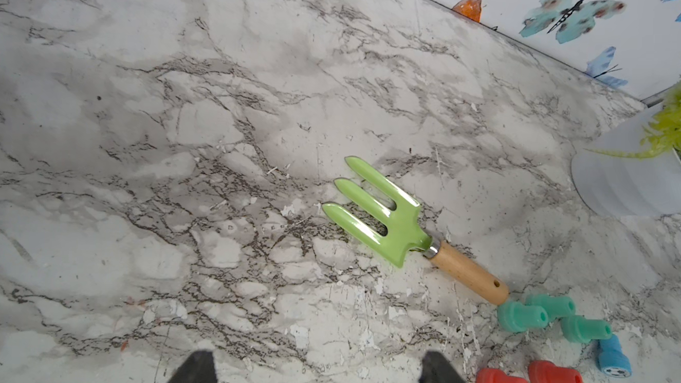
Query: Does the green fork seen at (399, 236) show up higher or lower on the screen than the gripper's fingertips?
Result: higher
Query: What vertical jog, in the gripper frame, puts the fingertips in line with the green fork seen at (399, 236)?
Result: down by 10.8 centimeters
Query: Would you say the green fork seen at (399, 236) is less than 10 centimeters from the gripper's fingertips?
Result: no
